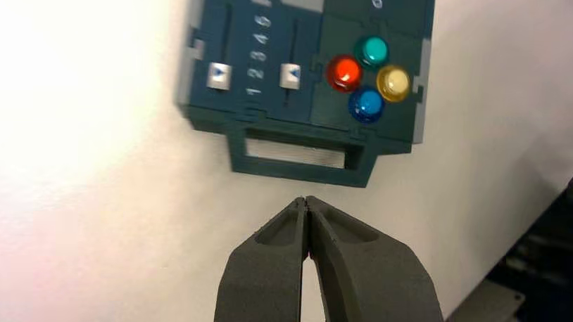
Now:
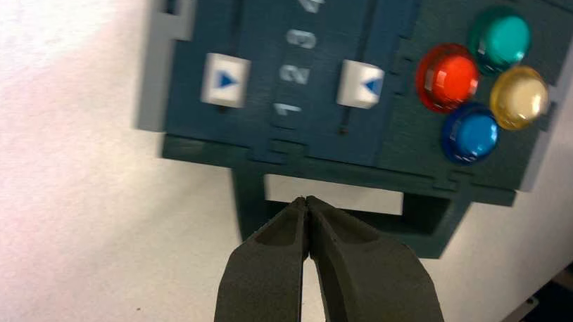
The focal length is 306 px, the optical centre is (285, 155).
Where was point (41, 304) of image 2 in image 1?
[107, 256]
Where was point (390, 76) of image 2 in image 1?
[310, 73]
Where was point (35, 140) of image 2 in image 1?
[117, 141]
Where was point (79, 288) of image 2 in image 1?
[133, 245]
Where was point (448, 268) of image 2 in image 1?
[408, 241]
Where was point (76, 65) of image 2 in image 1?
[144, 96]
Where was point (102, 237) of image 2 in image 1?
[150, 206]
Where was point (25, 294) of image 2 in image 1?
[98, 247]
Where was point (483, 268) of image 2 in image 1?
[440, 242]
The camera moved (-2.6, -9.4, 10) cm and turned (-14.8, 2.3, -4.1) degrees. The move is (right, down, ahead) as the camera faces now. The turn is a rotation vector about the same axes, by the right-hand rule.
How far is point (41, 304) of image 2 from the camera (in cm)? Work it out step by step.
In image 1: (107, 256)
Lens distortion: small
Without the rotation = (107, 256) rotated by (14.8, -2.3, 4.1) degrees = (95, 162)
Parallax in y = 162 - 304 = -142 px
Pixels from centre = 162 - 155 = 7 px
Depth = (focal length × move down - pixels from centre × move ahead) / parallax = (306 × (-9.4) - 7 × 10) / (-142) = (-2876.4 - 70) / (-142) = -2946.4 / (-142) = 20.7 cm
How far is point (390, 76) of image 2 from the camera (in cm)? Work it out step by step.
In image 1: (310, 73)
Lens distortion: small
Without the rotation = (310, 73) rotated by (14.8, -2.3, 4.1) degrees = (309, -18)
Parallax in y = -18 - 76 = -94 px
Pixels from centre = -18 - 155 = -173 px
Depth = (focal length × move down - pixels from centre × move ahead) / parallax = (306 × (-9.4) - (-173) × 10) / (-94) = (-2876.4 - (-1730)) / (-94) = -1146.4 / (-94) = 12.2 cm
